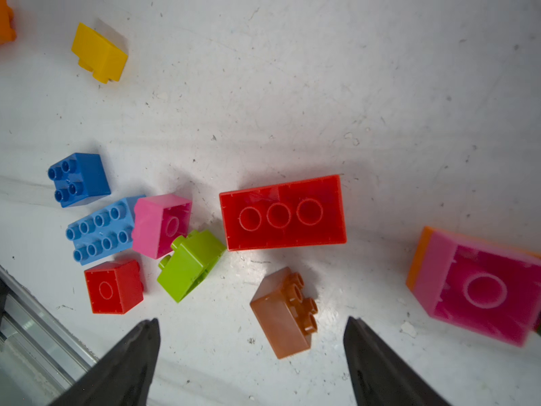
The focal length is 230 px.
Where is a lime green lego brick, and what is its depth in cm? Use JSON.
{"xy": [186, 268], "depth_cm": 12.9}
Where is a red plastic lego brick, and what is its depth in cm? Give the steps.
Pixel: (288, 215)
Endpoints: (223, 222), (342, 208)
Size in the image = √((342 − 223)² + (222 − 208)²) = 120 px
True size ≈ 6.3 cm
Depth = focal length × true size ÷ size in the image = 230 × 6.3 ÷ 120 = 12.1 cm
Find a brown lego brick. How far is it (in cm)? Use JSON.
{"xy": [285, 312], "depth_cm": 11.5}
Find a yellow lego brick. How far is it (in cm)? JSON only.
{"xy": [103, 60], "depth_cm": 15.2}
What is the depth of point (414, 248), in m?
0.122
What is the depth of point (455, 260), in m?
0.092
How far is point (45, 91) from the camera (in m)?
0.191
